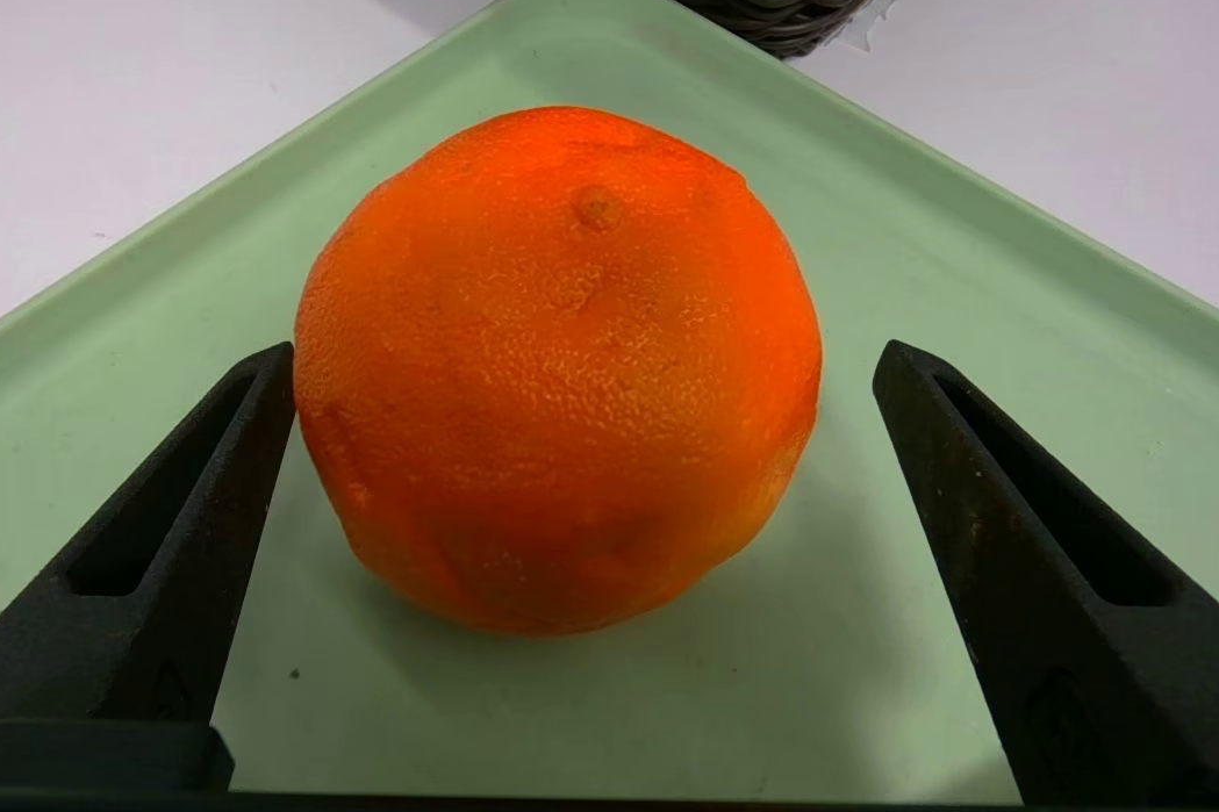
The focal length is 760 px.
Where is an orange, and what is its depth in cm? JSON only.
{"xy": [561, 372], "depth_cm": 8.3}
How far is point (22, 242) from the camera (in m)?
0.173
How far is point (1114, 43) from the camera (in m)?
0.234
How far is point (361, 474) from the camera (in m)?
0.092
